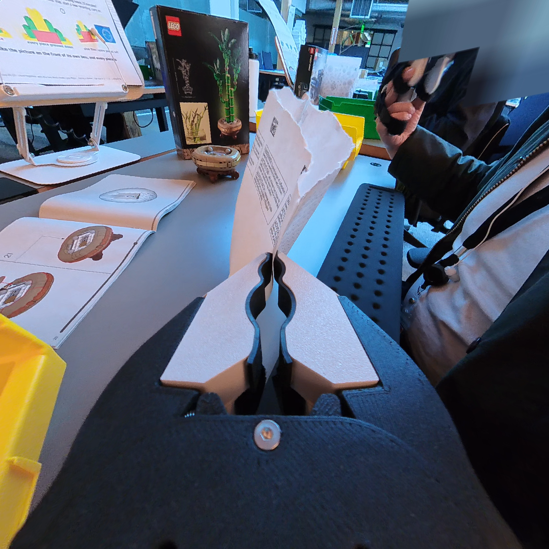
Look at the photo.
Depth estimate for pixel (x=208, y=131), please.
22.9 inches.

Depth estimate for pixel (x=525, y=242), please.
9.3 inches.

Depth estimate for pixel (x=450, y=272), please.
12.1 inches.

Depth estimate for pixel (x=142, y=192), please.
17.2 inches.

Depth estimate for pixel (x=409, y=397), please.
2.4 inches.

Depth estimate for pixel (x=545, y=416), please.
6.2 inches.

